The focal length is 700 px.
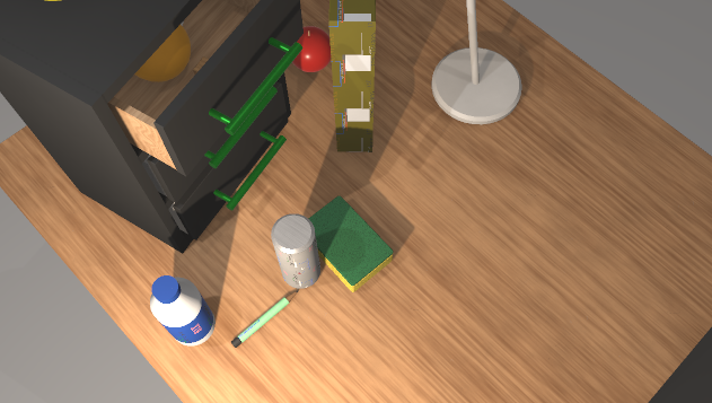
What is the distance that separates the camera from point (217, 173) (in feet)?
3.037

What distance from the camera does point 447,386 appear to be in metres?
0.894

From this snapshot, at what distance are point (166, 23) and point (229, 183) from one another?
31.5 cm

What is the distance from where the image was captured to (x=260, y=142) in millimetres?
1000

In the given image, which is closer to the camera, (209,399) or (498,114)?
(209,399)

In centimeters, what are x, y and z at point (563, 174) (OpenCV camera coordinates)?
(30.7, -4.0, 103.0)

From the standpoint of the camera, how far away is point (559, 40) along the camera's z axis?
2229 mm

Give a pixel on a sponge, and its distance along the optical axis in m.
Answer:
(349,244), 0.948 m

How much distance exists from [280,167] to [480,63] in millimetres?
353

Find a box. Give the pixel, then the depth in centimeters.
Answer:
(353, 44), 82.6 centimeters

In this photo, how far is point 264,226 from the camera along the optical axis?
39.23 inches

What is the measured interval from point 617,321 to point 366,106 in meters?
0.444

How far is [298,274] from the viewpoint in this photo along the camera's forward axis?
90.2 centimetres

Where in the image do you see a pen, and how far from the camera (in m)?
[263,320], 0.925 m

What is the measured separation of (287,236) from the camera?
2.766 ft

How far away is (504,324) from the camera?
92.9cm

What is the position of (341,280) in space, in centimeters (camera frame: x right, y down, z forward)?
(-2.0, 10.8, 95.6)

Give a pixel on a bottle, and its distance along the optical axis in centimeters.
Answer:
[182,309], 82.3 centimeters

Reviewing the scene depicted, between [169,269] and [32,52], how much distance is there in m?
0.375
